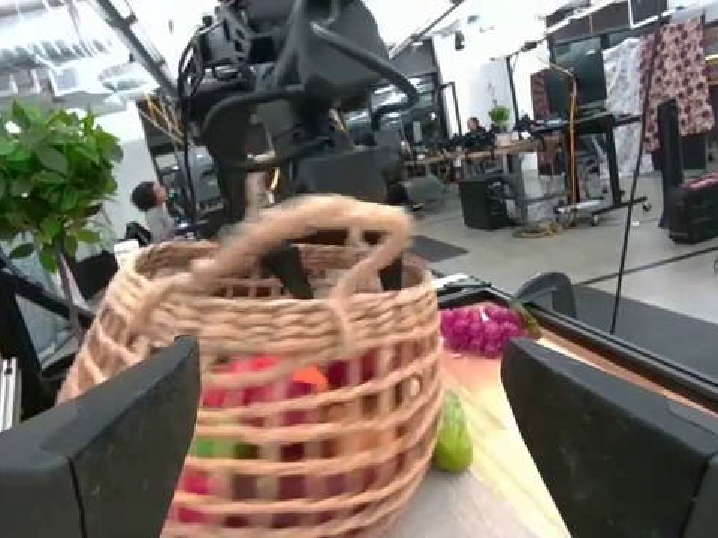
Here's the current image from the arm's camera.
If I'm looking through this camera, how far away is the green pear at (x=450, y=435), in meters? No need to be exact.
0.41 m
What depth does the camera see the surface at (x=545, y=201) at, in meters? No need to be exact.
5.11 m
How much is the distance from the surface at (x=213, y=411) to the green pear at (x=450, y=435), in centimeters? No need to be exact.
24 cm
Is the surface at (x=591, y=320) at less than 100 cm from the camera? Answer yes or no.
No
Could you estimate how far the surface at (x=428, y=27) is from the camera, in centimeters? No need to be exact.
515 cm
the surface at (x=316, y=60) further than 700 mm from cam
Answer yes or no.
No
